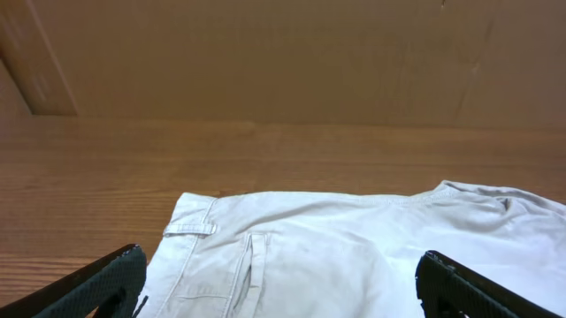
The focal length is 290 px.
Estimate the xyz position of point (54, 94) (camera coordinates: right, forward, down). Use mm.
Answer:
(-471, 584, -136)

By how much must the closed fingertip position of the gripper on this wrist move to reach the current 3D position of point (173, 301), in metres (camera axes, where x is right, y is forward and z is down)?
(-0.090, 0.140, 0.083)

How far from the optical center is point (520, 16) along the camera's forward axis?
502 millimetres

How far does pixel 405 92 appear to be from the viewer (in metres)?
0.57

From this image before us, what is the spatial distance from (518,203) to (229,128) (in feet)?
1.55

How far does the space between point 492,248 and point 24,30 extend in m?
0.80

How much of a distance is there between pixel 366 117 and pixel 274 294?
17.95 inches

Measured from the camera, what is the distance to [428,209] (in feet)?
1.11

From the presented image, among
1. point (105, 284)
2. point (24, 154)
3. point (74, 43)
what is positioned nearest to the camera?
point (105, 284)

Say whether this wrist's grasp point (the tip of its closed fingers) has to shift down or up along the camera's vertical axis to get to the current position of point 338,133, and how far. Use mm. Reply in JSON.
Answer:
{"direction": "up", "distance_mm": 86}

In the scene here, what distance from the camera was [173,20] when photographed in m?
0.51

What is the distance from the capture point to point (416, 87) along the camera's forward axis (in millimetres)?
568

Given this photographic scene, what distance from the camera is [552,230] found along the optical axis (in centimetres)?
32.8

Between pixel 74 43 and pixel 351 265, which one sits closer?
pixel 351 265

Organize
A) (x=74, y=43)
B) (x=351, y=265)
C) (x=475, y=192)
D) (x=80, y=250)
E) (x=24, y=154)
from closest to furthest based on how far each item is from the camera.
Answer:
(x=351, y=265) < (x=80, y=250) < (x=475, y=192) < (x=24, y=154) < (x=74, y=43)

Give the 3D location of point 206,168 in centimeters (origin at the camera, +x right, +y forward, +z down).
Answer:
(-12.0, 44.7, 1.3)

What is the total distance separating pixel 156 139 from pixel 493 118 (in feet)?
2.25

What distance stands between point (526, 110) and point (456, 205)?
41.6 centimetres

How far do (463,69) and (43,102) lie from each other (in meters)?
0.85

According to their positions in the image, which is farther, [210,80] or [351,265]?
[210,80]

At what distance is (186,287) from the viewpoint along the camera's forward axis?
24.4 cm

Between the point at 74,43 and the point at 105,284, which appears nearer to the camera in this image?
the point at 105,284

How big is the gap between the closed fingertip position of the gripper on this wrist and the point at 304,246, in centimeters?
19.1

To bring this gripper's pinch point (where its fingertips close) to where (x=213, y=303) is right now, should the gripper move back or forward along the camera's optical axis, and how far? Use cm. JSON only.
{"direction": "forward", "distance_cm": 13.6}

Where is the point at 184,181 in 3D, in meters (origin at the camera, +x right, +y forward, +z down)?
(-0.145, 0.418, 0.031)

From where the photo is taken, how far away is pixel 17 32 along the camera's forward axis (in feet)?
1.72

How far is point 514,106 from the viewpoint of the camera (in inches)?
23.19
